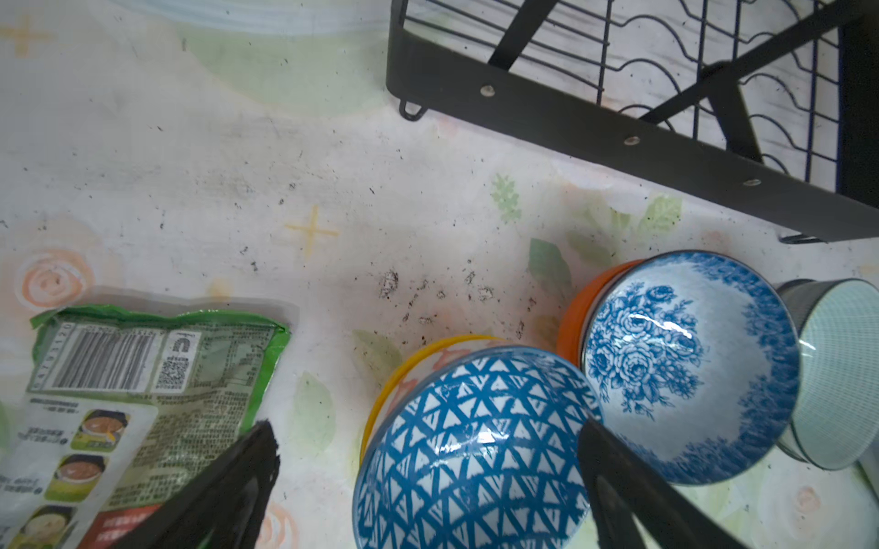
Question: As the picture shows it, must the orange bowl seen at (577, 309) be moved right or left so that it lines up with the unmoving gripper?
Answer: left

Question: In image coordinates, must the white-and-blue floral bowl seen at (689, 365) move up or down to reach the blue geometric bowl seen at (475, 451)?
Answer: down

Question: With a reach of 300 millimetres from the fingertips, would the gripper be unable to touch the green food packet seen at (143, 379) without moving the arm? Return a boolean.
Answer: false

Question: Should the gripper move to the right or to the left in order to pull away from the blue geometric bowl seen at (475, 451)?
Answer: left

Question: Tell me if the fingertips are on the left or right side of the white-and-blue floral bowl seen at (689, 365) as seen in the image.
Answer: left

Question: On the screen, which way vertically is the blue geometric bowl seen at (475, 451) from the orange bowl seen at (577, 309)? Up or down?
Answer: down

Question: If we drive the gripper forward 60 millimetres, do the fingertips stop short of the point where they'd be even with the orange bowl seen at (577, 309)? Return a boolean.
Answer: true

